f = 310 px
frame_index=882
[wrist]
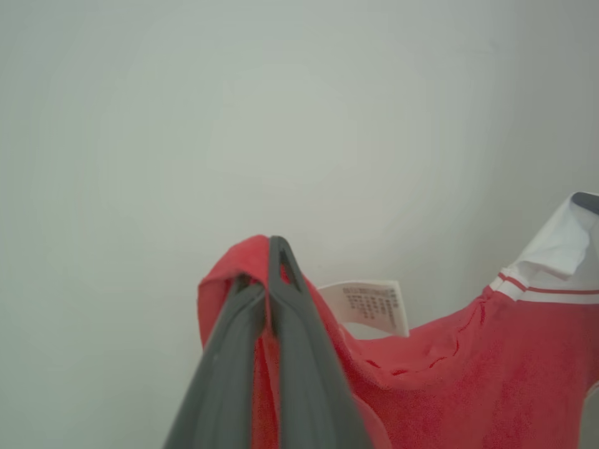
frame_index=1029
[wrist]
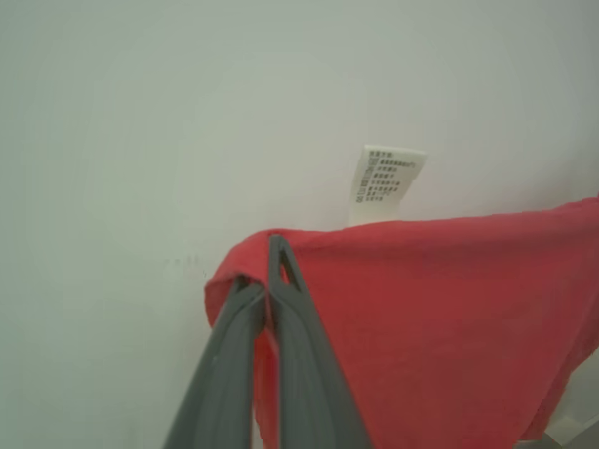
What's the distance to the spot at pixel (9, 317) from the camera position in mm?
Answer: 138 mm.
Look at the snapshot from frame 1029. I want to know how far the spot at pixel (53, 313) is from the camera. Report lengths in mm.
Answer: 148 mm.
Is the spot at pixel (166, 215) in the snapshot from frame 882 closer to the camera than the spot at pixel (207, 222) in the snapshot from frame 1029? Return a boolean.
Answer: False
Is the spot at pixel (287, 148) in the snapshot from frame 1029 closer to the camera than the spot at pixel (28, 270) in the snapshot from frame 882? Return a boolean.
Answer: True
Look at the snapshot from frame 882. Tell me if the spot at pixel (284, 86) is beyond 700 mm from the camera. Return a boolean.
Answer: False
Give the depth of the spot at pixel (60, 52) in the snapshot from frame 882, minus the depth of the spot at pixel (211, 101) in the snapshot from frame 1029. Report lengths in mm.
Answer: 106 mm.
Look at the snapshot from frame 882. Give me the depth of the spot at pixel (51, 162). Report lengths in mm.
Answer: 294 mm.
